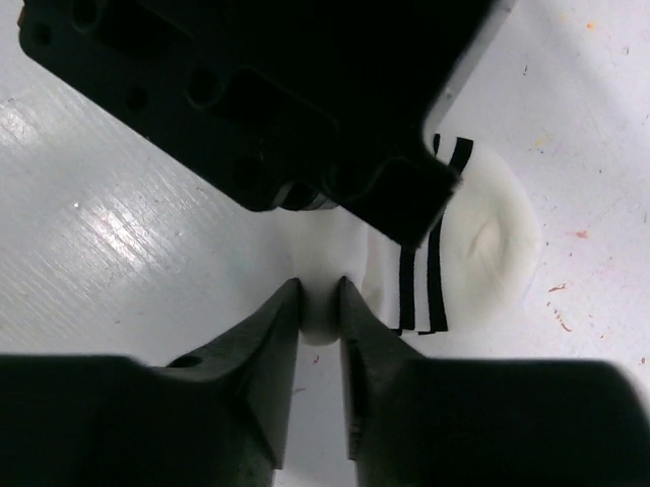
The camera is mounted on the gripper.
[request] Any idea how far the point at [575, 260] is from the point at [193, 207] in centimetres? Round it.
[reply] 17 centimetres
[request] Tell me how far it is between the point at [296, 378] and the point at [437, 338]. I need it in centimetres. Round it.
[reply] 6 centimetres
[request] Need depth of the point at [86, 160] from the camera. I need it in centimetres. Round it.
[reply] 14 centimetres
